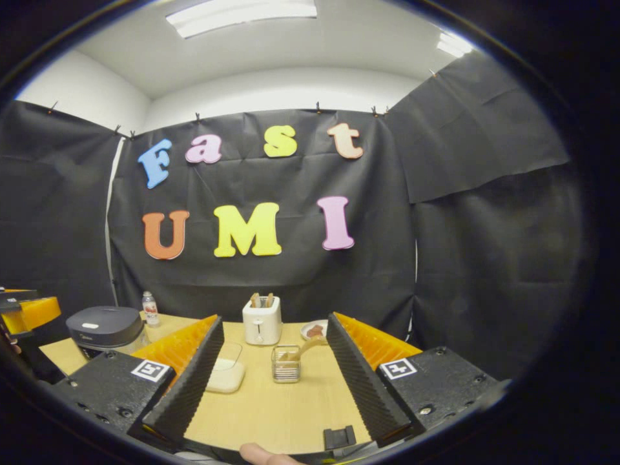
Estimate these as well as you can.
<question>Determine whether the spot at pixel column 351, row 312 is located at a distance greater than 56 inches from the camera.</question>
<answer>no</answer>
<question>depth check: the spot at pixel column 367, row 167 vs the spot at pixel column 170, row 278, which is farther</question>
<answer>The more distant is the spot at pixel column 367, row 167.</answer>
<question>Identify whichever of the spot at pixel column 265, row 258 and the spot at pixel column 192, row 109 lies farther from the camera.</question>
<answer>The spot at pixel column 192, row 109 sits farther back.</answer>
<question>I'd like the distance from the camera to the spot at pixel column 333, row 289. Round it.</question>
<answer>Somewhere near 40 inches.</answer>
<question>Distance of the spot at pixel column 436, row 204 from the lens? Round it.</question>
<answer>The depth is 36 inches.</answer>
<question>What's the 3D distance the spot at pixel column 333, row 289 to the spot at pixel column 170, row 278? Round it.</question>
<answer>Roughly 35 inches in a straight line.</answer>
